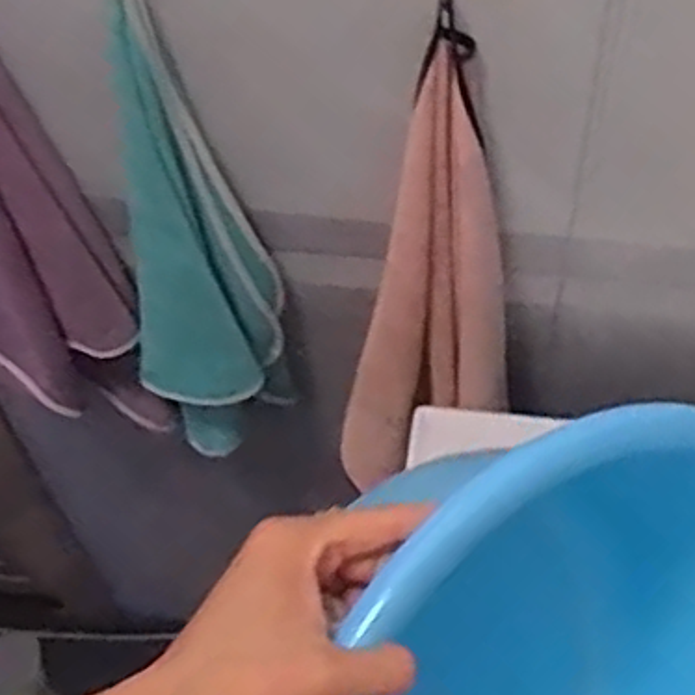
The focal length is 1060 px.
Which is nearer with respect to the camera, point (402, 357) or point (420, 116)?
point (420, 116)

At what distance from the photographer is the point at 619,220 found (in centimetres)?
77.8

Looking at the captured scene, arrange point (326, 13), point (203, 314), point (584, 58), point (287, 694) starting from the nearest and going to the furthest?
point (287, 694) → point (584, 58) → point (326, 13) → point (203, 314)

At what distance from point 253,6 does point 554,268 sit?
11.94 inches

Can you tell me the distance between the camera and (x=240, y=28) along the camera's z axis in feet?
2.424

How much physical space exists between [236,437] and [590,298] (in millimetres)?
378

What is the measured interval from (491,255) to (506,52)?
0.171 meters

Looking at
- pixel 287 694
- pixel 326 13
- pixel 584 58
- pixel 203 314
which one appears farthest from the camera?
pixel 203 314

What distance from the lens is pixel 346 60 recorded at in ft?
2.538

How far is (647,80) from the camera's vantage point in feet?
2.225

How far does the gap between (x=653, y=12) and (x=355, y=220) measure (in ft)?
1.004

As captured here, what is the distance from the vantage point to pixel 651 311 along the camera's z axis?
84.5cm

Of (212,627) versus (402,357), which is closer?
(212,627)

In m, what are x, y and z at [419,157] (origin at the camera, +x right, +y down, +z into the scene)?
(0.049, -0.129, 0.715)

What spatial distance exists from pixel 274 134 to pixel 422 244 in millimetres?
143

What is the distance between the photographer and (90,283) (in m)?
0.928

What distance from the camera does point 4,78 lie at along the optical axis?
0.796 metres

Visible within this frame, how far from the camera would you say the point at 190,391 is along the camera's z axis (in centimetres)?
91.0

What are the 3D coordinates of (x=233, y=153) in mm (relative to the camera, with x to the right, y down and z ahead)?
(-86, -147, 806)

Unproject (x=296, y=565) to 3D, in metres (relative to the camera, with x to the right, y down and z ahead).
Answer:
(-0.019, 0.084, 0.410)

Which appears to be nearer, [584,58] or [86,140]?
[584,58]

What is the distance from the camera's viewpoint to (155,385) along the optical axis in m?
0.930

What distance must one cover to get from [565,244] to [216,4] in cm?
31.0
